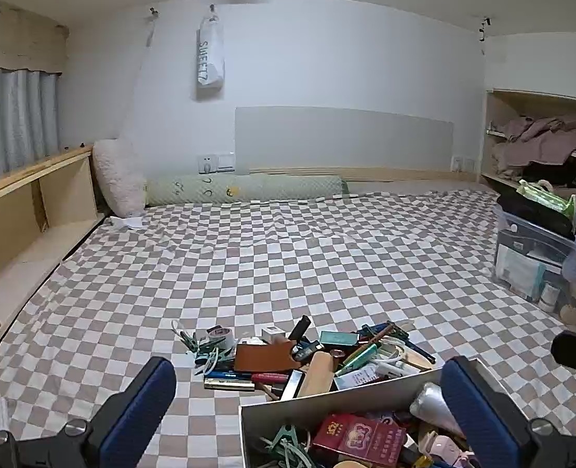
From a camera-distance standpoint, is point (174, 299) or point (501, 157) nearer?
point (174, 299)

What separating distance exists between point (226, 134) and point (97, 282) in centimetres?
91.3

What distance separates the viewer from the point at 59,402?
35.6cm

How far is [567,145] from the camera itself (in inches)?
38.91

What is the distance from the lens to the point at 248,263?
2.816 ft

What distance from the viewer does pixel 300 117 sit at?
1.421m

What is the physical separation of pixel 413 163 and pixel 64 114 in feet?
5.914

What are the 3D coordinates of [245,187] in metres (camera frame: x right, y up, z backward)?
(-0.185, 0.202, -1.373)

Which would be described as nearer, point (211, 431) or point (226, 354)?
point (211, 431)

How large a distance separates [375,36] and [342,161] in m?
0.675

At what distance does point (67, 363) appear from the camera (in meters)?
0.441

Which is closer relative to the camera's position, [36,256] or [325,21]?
[36,256]

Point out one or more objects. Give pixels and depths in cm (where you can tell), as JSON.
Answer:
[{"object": "pillow", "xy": [119, 177], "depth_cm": 107.6}, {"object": "clear plastic storage box", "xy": [532, 255]}, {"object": "white box container", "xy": [335, 396], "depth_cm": 30.5}, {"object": "red cigarette pack", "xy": [361, 437], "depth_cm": 27.0}, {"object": "brown wallet", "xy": [265, 358], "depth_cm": 47.3}]

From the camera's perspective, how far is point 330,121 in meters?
1.449

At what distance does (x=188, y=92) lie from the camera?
1293 mm

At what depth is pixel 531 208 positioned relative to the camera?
597 millimetres

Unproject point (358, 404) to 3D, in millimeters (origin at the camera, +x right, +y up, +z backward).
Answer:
(78, -191, -316)

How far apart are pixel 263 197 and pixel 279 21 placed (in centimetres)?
83.1
